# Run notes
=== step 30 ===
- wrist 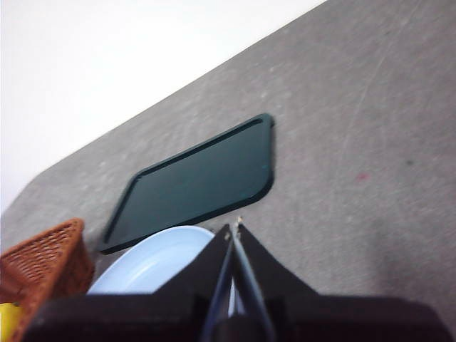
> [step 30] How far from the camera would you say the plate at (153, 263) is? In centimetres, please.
34.8cm
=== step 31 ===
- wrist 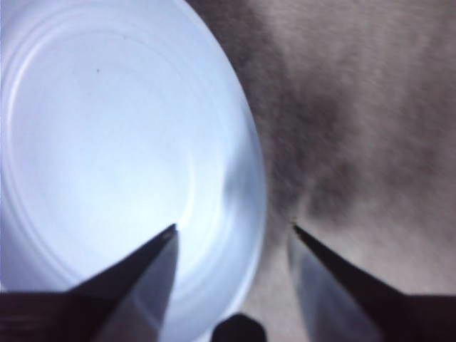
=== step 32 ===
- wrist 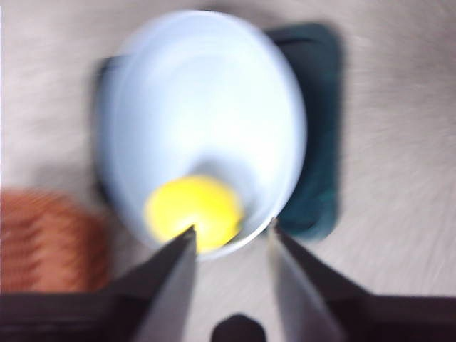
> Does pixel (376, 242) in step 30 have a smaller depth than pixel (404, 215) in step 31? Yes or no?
no
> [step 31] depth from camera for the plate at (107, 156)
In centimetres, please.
17.6cm
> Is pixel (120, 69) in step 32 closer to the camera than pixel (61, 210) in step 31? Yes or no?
no
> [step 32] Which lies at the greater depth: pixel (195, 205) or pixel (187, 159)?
pixel (187, 159)
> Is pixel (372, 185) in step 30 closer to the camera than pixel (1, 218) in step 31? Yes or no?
no
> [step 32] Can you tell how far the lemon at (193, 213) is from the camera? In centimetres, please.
23.2cm
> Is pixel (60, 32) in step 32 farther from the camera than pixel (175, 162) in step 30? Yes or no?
no
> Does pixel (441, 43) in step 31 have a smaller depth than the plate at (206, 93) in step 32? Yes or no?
yes
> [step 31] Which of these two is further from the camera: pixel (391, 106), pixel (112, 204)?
pixel (112, 204)
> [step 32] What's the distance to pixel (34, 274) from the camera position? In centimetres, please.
41.5cm
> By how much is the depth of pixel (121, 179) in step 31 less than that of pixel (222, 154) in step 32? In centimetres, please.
10.0cm
